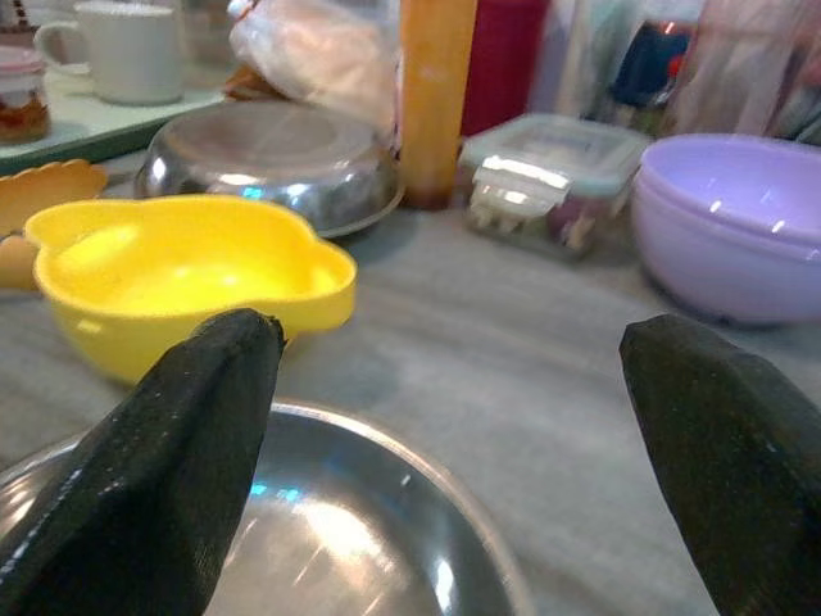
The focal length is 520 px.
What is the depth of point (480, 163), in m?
0.34
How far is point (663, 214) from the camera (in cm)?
27.6
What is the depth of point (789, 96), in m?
0.35
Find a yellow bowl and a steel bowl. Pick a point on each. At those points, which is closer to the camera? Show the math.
Yellow bowl: pixel (180, 276), depth ≈ 26.6 cm
Steel bowl: pixel (347, 526), depth ≈ 15.1 cm
Depths: 15.1 < 26.6
Closer to the camera: steel bowl
